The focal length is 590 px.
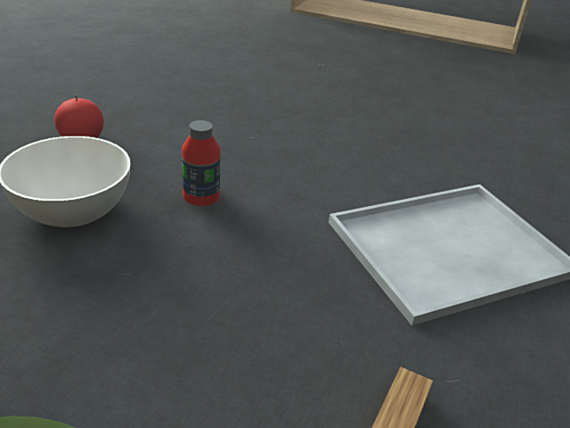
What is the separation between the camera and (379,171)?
3.040 feet

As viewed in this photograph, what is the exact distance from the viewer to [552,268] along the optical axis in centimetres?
75.4

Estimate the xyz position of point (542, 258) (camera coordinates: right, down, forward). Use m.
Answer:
(0.335, 0.057, 0.771)

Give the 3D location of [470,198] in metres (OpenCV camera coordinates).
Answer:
(0.275, -0.023, 0.877)

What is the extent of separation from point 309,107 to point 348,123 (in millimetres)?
88

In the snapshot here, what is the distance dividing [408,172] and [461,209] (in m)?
0.116

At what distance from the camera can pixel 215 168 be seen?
0.793 m

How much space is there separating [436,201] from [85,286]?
1.629ft

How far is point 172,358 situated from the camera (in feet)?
1.950

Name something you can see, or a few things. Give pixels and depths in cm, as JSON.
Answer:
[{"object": "tray", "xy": [450, 251], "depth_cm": 76.7}, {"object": "bowl", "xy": [66, 179], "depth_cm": 81.3}, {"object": "bottle", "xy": [200, 165], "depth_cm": 77.7}]

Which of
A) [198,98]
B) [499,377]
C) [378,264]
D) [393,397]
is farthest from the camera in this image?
[198,98]

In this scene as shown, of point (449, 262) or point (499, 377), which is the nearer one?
point (499, 377)

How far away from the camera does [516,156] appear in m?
1.002

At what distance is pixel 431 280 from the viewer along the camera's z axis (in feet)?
2.354

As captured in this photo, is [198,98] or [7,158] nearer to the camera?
[7,158]

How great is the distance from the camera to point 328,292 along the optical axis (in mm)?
691

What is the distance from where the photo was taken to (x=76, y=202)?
0.691 metres

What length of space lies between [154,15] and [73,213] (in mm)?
912
